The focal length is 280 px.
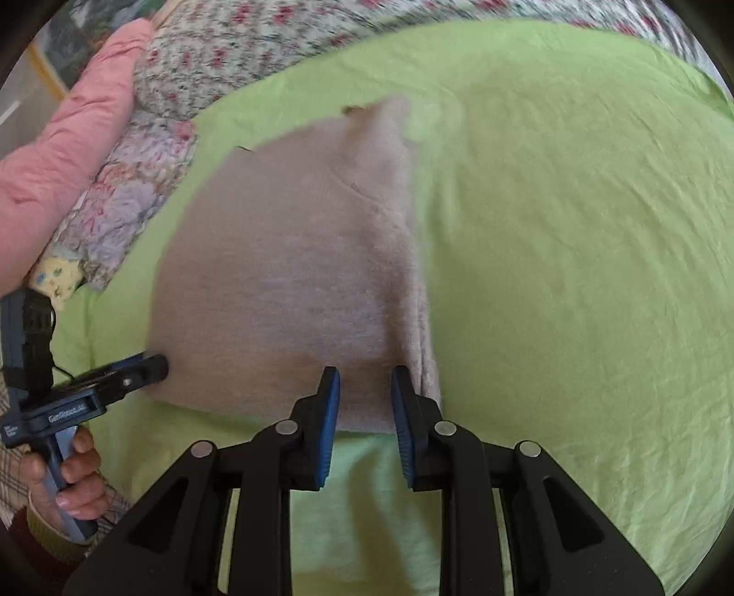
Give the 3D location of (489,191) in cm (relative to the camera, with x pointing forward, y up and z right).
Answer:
(16.8, 7.5, 8.5)

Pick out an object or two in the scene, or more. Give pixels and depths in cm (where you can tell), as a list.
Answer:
- garment (293, 274): 14.0 cm
- pink pillow (74, 128)

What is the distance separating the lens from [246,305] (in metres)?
0.149

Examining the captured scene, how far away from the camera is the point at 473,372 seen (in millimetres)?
115

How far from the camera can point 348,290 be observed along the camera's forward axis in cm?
13.0

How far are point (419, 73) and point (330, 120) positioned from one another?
0.221 meters

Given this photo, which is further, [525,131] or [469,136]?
[469,136]

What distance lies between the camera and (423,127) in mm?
255

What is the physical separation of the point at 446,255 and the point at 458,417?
9.2 cm

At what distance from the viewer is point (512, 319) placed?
116 millimetres

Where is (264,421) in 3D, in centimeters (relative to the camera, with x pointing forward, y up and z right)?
(13.5, -6.4, -5.4)

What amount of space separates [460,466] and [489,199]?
0.162 metres

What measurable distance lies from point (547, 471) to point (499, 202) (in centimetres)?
15.6

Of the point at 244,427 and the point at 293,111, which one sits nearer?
the point at 244,427

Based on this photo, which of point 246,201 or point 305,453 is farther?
point 246,201

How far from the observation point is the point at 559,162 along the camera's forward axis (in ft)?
0.483

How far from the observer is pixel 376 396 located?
0.120 meters

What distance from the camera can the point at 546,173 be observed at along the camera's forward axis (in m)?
0.148
